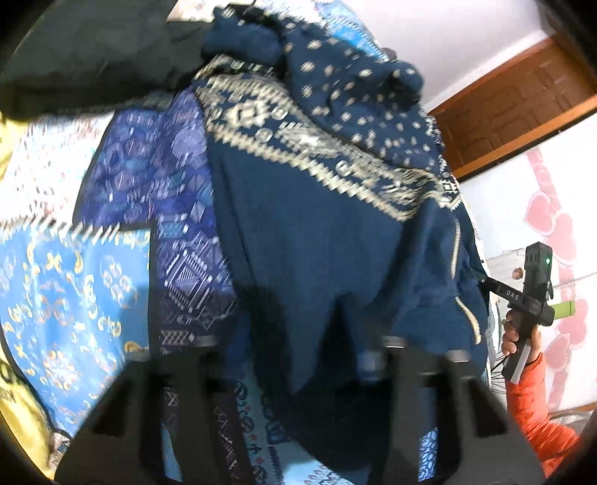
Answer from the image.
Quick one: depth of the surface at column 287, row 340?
Roughly 10.3cm from the viewpoint.
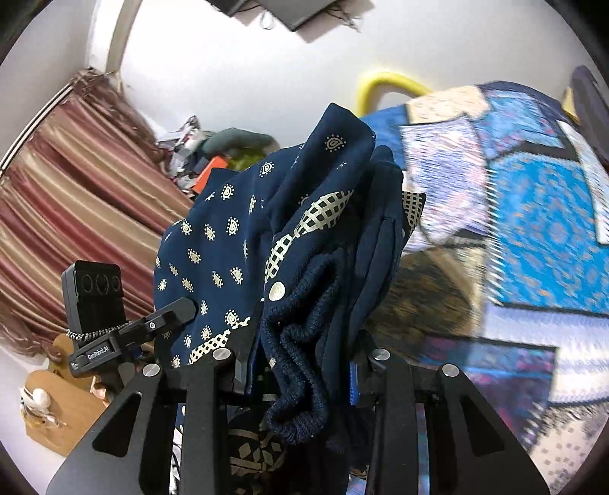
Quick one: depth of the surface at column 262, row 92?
Roughly 120.3cm from the viewpoint.
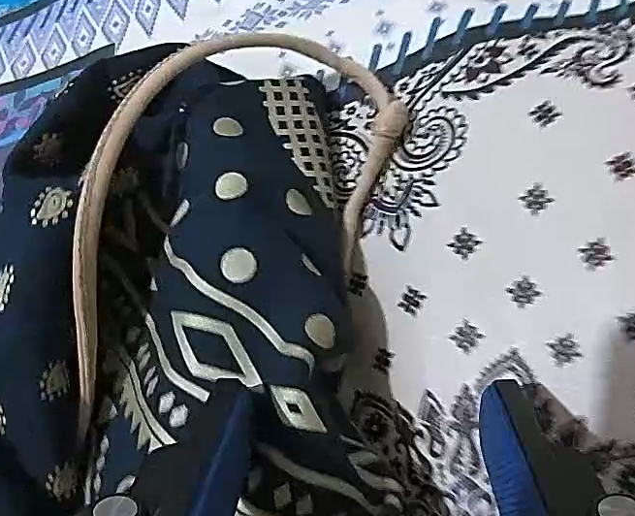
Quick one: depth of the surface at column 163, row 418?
Roughly 12.8cm from the viewpoint.
